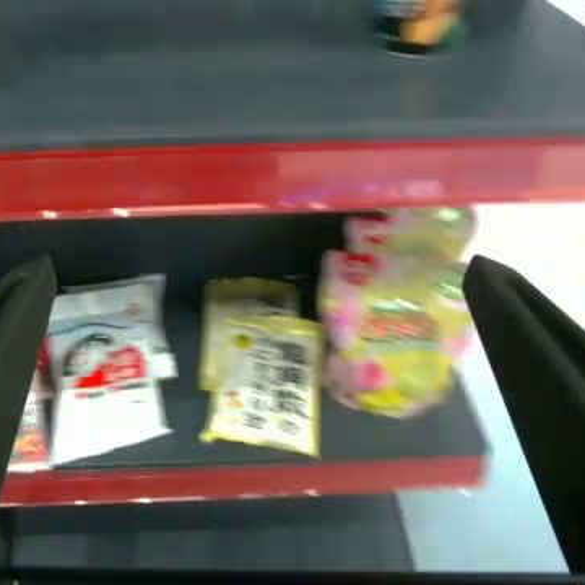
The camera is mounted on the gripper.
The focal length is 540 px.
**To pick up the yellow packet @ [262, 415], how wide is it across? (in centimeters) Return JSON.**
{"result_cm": 11.8}

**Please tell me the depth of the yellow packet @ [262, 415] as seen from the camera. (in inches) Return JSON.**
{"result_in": 25.3}

